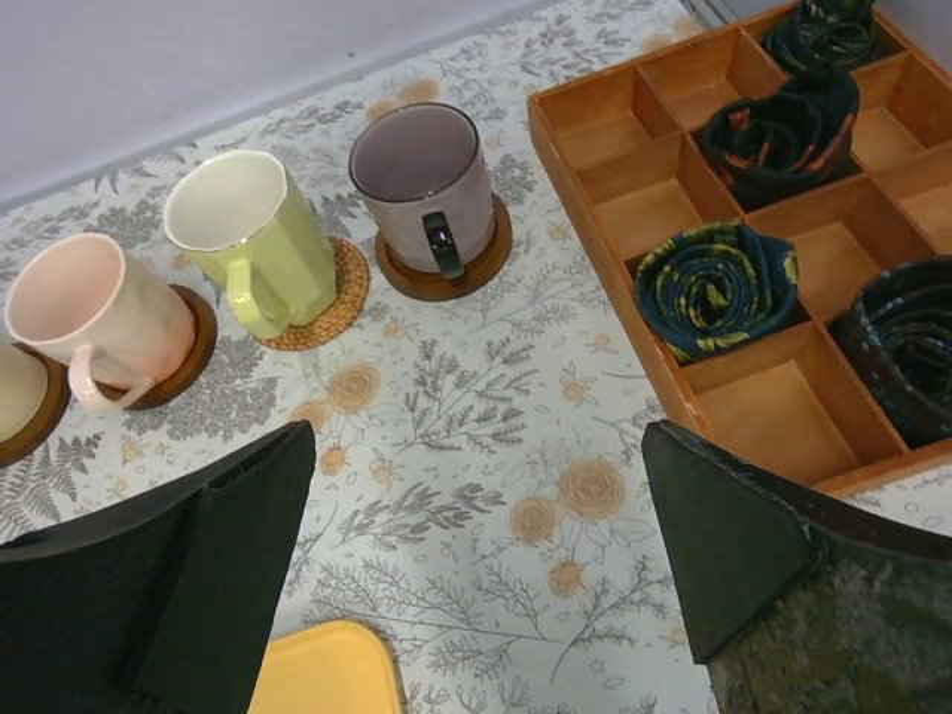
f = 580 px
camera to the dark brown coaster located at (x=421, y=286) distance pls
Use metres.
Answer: about 0.435 m
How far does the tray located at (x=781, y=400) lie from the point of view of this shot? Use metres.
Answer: about 0.357 m
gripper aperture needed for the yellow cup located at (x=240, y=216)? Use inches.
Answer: about 3.0 in
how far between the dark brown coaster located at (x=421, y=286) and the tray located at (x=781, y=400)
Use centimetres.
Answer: about 25.6 cm
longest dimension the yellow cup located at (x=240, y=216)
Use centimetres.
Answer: about 12.3 cm
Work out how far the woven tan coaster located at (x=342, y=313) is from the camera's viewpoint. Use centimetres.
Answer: about 44.5 cm
